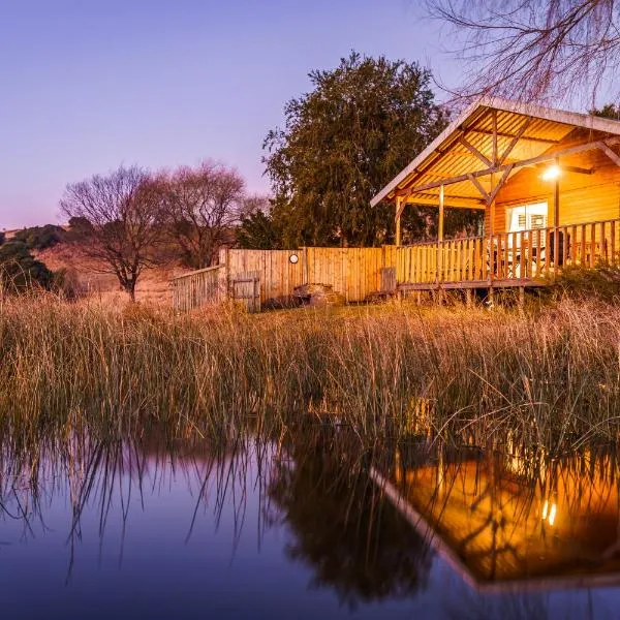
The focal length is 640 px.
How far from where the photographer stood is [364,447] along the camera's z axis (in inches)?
215

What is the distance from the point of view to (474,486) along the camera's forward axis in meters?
4.58

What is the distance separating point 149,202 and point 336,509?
40508mm

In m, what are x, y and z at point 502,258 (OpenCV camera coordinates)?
(5.42, -1.44, 18.05)

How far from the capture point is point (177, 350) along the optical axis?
26.8 feet

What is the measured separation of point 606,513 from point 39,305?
7945mm

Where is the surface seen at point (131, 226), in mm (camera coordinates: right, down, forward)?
(-11563, -5396, 41594)

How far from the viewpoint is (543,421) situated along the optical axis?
536cm

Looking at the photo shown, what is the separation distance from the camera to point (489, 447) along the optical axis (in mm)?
5469

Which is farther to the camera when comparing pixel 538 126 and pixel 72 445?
pixel 538 126

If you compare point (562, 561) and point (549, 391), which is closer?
point (562, 561)

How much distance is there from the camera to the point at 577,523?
3904 millimetres

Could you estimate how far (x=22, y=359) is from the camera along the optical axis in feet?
22.5

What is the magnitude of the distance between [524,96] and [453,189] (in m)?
14.9

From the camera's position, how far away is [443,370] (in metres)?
6.67

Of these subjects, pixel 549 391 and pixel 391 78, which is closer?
pixel 549 391

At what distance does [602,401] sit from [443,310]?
19.4 ft

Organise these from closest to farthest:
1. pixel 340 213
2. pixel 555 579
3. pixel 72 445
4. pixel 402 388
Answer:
pixel 555 579 < pixel 72 445 < pixel 402 388 < pixel 340 213

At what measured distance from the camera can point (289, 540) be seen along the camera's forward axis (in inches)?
147

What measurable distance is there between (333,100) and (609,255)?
16.1 meters

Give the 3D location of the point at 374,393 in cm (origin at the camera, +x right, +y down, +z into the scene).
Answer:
(59, 76, 589)

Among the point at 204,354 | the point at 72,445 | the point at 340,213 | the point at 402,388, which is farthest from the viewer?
the point at 340,213

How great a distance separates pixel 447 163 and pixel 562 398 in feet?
50.1
